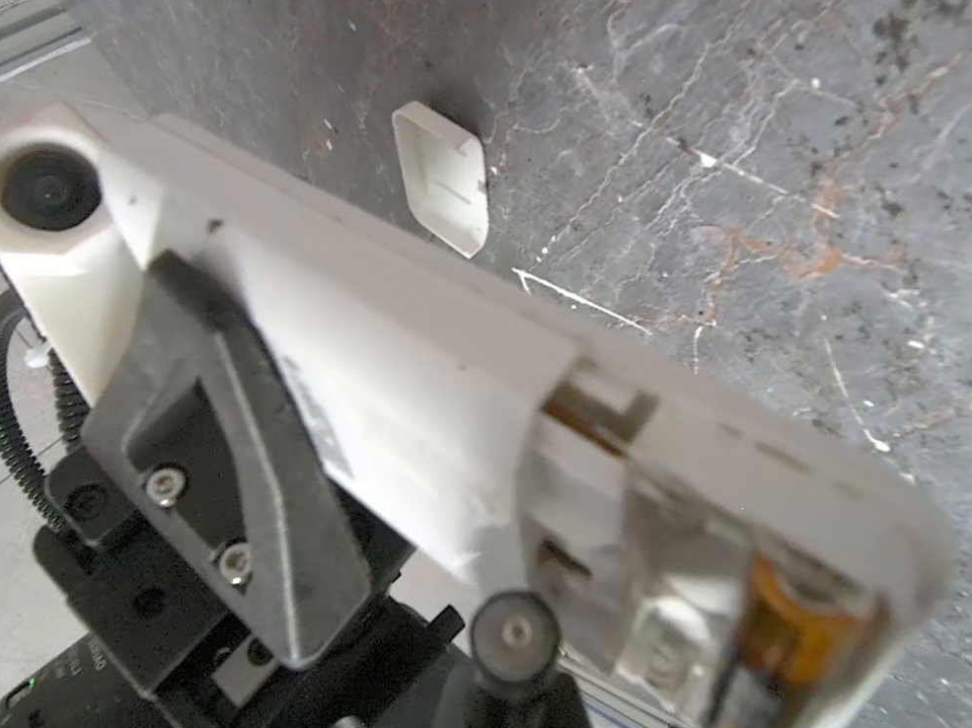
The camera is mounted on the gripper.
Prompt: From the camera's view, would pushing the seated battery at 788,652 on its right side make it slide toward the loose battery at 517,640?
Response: Yes.

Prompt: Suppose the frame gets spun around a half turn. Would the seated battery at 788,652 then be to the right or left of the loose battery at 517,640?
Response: Left.

